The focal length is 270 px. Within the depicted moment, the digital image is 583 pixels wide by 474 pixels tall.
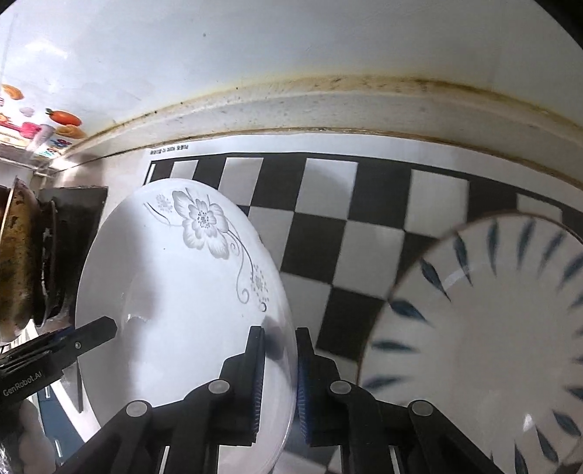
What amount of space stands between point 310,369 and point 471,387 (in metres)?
0.109

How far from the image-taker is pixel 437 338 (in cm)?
12.4

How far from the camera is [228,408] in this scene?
0.067 meters

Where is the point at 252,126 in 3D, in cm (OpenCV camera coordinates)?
(-3.3, -9.9, 22.4)

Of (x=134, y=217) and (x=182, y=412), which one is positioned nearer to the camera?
(x=182, y=412)

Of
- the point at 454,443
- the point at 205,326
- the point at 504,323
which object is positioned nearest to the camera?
the point at 454,443

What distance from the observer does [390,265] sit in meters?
0.162

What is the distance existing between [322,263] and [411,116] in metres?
0.117

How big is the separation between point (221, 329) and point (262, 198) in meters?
0.106

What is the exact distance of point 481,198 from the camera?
14.2 centimetres

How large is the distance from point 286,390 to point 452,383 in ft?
0.326

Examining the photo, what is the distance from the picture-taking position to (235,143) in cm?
23.5

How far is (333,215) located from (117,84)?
235 mm

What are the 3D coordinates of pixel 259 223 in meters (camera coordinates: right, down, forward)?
(-0.024, -0.011, 0.206)

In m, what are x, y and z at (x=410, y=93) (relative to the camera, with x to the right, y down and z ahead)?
(0.070, -0.086, 0.132)

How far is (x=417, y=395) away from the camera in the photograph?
0.122m

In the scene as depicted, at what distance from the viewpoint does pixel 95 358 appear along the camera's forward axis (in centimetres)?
16.7

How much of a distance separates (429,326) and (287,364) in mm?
82

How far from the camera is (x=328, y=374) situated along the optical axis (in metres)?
0.082

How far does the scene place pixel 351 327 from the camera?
16.4cm

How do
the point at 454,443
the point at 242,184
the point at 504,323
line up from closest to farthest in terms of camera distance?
1. the point at 454,443
2. the point at 504,323
3. the point at 242,184

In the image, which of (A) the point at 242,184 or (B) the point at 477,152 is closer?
(B) the point at 477,152
